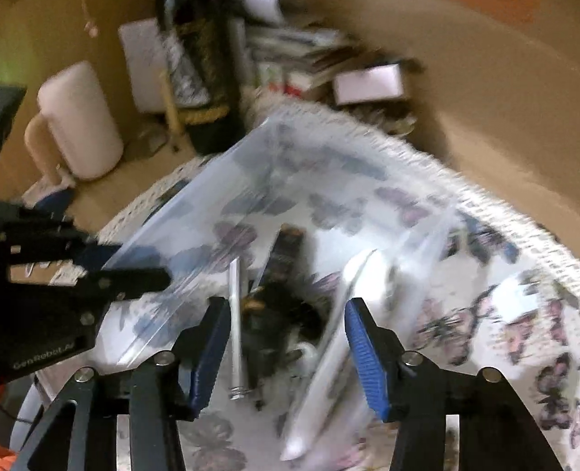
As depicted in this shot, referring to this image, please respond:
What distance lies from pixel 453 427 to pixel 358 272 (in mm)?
141

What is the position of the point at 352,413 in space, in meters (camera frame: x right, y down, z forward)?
(0.042, 0.118, 0.156)

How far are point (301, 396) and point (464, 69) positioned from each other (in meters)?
0.351

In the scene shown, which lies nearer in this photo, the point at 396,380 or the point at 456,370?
the point at 396,380

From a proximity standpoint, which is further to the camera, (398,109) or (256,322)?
(398,109)

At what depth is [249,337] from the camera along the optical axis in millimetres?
172

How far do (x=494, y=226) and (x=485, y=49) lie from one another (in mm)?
196

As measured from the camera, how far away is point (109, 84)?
291 mm

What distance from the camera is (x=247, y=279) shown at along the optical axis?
207 mm

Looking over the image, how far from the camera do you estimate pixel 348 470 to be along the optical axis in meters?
0.131

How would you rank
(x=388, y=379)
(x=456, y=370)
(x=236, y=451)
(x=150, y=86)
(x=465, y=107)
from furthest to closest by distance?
(x=150, y=86), (x=465, y=107), (x=456, y=370), (x=236, y=451), (x=388, y=379)

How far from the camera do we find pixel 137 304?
0.658ft

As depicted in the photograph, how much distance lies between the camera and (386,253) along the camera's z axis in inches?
9.05

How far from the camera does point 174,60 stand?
0.732 feet

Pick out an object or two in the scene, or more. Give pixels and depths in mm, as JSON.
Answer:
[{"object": "microphone", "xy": [275, 321], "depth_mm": 174}]

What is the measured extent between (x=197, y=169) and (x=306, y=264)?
167mm

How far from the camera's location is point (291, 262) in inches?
8.11

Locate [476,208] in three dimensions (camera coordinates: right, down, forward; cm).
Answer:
(19.5, -2.9, 24.6)
